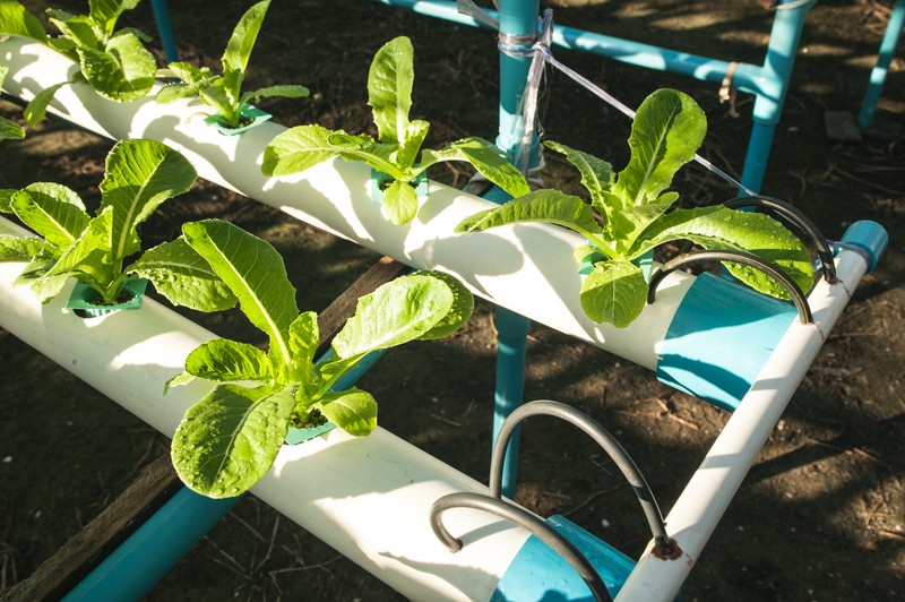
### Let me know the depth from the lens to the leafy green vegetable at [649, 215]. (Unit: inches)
From where the picture was taken, the leafy green vegetable at [649, 215] is about 33.2 inches away.

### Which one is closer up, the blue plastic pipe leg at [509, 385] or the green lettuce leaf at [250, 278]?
In the depth comparison of the blue plastic pipe leg at [509, 385] and the green lettuce leaf at [250, 278], the closer one is the green lettuce leaf.

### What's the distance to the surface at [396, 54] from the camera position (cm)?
Looking through the camera, the surface at [396, 54] is about 97.2 centimeters away.

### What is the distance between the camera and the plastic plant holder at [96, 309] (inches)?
The camera sees the plastic plant holder at [96, 309] at a depth of 34.5 inches.

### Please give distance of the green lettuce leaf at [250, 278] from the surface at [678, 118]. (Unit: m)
The real-world distance between the green lettuce leaf at [250, 278] and the surface at [678, 118] is approximately 0.341 meters.

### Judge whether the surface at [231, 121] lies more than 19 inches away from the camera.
yep

